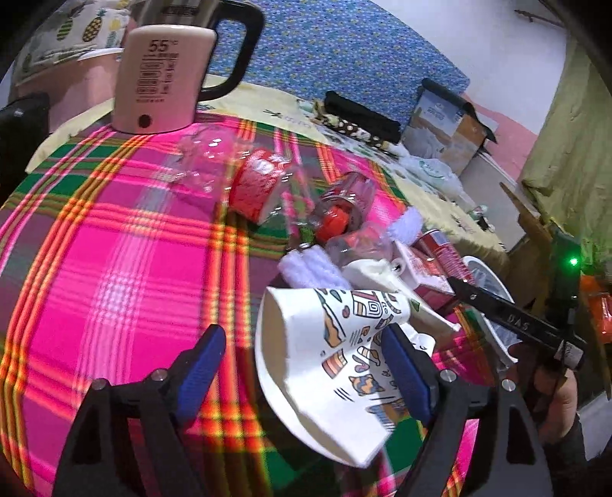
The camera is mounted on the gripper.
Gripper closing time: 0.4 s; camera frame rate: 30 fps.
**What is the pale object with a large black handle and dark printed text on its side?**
It is a large mug.

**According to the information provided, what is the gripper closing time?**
0.4 s

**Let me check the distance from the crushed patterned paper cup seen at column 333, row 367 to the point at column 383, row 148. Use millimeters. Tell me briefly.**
Just about 1185 mm.

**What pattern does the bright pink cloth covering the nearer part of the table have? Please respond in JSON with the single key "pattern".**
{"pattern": "plaid"}

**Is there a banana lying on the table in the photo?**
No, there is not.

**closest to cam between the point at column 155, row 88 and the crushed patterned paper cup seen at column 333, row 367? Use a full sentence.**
That would be the crushed patterned paper cup seen at column 333, row 367.

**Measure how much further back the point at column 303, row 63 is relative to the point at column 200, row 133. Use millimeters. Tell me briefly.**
Something like 799 mm.

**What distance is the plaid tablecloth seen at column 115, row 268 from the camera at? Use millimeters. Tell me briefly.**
Roughly 117 mm.

